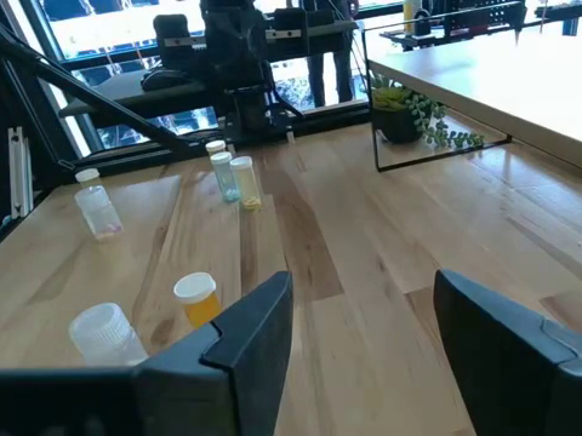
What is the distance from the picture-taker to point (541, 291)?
282 mm

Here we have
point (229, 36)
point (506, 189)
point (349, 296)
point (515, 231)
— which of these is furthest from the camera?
point (229, 36)

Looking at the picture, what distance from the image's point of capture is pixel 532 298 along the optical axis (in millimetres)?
278

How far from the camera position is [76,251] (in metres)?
0.490

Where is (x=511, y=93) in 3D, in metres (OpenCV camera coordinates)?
(0.145, -0.082, 0.244)

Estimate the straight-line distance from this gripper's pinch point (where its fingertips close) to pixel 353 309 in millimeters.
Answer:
212

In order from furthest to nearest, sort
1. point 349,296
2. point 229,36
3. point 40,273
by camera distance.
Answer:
point 229,36
point 40,273
point 349,296

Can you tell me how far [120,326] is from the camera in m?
0.270

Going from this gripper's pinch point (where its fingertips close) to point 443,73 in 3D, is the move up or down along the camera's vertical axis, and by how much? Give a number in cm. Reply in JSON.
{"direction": "up", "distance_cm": 14.6}

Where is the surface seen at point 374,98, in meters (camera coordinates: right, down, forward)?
(0.127, -0.182, 0.589)

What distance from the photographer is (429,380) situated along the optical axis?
0.240 metres

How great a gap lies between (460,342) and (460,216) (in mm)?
338

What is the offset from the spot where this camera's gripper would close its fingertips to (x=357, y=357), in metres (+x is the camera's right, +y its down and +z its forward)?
(0.024, 0.078, 0.161)

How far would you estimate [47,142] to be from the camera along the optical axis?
0.687 metres

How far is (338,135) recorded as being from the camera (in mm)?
690

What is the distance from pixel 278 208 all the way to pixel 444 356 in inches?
11.07

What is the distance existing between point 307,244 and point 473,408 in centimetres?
32.6

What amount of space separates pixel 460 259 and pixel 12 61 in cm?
69.3

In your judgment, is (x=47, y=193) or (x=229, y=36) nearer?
(x=229, y=36)

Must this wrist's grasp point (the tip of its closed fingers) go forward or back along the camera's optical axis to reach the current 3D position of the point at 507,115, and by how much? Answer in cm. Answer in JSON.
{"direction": "forward", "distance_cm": 10.8}

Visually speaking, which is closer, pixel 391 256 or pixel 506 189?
pixel 391 256

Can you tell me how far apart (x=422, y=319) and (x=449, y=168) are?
27.3 cm

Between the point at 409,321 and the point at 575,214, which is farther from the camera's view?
the point at 575,214

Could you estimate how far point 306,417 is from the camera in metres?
0.238

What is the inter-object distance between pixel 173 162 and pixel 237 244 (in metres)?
0.347

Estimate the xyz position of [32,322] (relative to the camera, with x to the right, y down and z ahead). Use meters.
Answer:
(-0.234, 0.095, 0.381)

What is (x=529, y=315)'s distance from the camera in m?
0.073
